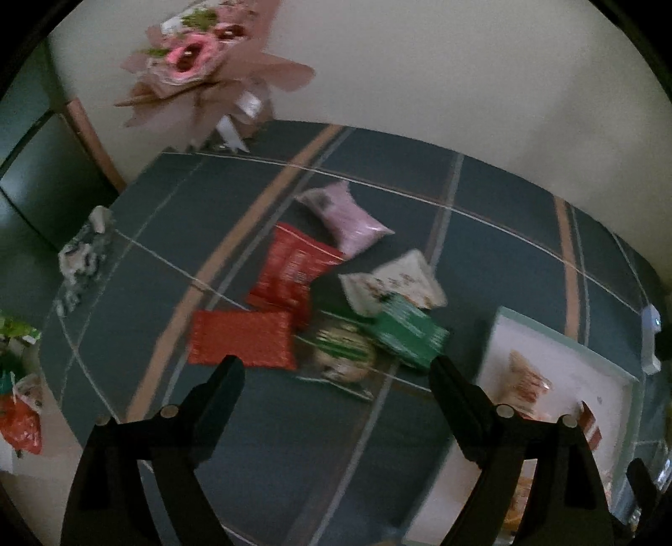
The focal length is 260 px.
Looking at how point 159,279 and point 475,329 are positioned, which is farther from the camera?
point 159,279

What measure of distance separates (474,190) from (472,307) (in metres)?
0.186

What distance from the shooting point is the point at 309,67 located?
0.260 metres

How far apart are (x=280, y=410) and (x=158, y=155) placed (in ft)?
2.089

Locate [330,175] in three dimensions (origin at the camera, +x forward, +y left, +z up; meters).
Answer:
(0.342, 0.006, 0.160)

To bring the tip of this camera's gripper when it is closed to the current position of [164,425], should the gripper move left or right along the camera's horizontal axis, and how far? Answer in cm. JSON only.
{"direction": "left", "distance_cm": 5.4}

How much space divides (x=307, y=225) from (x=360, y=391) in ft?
0.639

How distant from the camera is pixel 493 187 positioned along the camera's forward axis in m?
0.315

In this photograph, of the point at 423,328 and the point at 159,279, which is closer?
the point at 423,328

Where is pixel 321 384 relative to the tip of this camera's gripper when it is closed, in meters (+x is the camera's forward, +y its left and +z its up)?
(0.087, 0.011, -0.050)

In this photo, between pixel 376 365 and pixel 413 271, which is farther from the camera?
pixel 413 271

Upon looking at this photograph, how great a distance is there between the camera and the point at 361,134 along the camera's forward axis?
15.47 inches

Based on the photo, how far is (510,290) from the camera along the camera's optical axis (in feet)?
0.785

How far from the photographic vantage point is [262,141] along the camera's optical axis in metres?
0.410

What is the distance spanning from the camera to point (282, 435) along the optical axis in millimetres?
197

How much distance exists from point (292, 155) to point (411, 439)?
0.413 metres

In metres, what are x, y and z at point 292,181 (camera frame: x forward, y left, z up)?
(0.342, 0.059, 0.152)

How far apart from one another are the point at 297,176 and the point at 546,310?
37.2 cm

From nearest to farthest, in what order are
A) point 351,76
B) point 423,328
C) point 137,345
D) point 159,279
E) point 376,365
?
point 423,328 < point 376,365 < point 137,345 < point 159,279 < point 351,76

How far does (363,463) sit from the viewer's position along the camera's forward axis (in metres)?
0.181

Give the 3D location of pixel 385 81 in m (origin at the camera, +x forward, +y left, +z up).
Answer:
(0.309, -0.081, 0.330)

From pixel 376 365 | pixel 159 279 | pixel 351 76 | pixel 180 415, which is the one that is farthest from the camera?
pixel 351 76

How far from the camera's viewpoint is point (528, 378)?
163mm

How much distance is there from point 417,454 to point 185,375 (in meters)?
0.237

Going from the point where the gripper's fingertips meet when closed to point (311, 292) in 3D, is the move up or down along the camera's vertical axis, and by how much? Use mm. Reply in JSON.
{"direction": "up", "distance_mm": 31}

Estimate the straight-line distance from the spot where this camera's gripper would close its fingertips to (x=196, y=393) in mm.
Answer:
72

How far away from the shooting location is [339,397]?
0.691 ft
